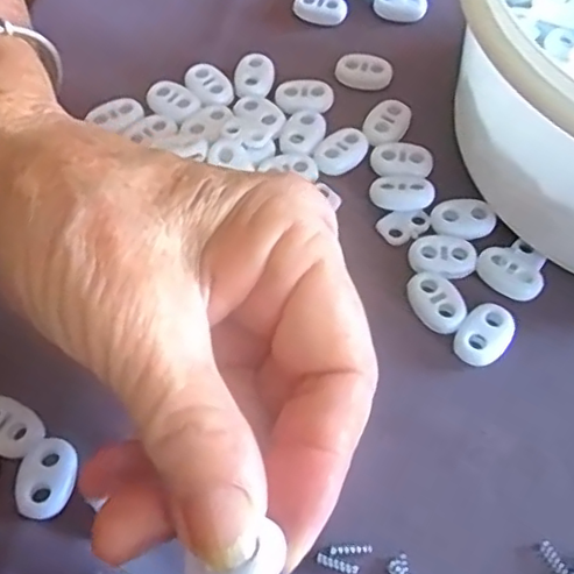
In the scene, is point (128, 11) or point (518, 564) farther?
point (128, 11)

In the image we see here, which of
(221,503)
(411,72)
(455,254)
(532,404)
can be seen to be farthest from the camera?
(411,72)

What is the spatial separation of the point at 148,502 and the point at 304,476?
0.03 meters

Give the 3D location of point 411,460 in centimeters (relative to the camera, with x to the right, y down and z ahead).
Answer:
(3.6, 5.1, 20.0)

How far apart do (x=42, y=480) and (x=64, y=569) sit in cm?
2.5

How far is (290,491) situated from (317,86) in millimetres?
178

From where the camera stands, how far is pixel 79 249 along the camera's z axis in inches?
5.75

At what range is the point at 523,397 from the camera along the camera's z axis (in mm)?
211

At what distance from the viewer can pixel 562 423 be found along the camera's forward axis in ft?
0.68

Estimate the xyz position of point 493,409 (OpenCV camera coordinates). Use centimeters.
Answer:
(6.3, 3.7, 20.9)

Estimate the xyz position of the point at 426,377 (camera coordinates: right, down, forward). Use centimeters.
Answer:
(4.4, 2.8, 21.4)

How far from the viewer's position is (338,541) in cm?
18.9

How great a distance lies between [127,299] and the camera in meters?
0.14

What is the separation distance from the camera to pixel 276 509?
14.0cm

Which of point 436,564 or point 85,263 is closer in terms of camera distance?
point 85,263

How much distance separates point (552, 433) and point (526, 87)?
0.331 ft

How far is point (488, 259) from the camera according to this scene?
0.23 metres

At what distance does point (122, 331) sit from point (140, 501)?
3.6cm

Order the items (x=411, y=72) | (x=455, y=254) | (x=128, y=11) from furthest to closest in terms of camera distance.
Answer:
(x=128, y=11)
(x=411, y=72)
(x=455, y=254)

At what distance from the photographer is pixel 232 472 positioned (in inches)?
5.40

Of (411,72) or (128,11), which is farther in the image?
(128,11)

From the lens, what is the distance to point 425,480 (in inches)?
7.75

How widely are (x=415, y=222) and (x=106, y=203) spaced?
0.411 ft
